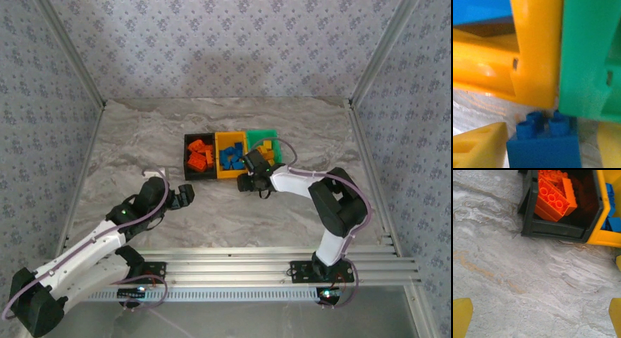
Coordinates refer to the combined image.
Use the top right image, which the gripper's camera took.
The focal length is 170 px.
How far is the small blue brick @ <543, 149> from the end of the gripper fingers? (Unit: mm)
24 mm
